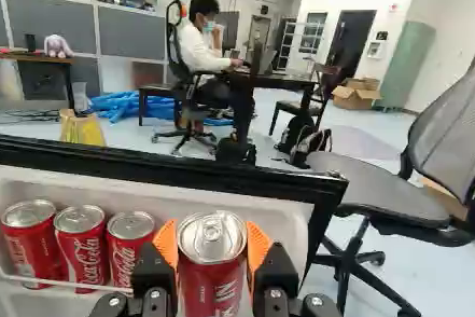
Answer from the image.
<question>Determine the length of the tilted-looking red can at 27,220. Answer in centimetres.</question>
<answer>Approx. 9.4cm</answer>
